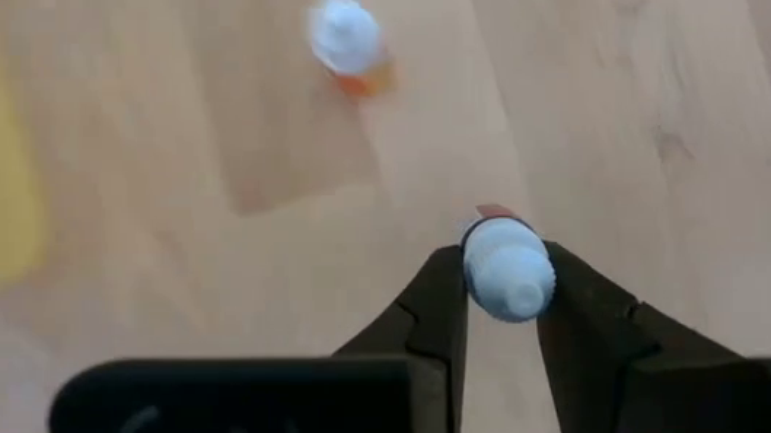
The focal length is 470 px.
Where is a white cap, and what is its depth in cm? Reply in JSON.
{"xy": [343, 25], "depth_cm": 11.2}
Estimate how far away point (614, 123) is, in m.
0.159
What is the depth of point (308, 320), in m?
0.149
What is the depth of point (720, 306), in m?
0.158
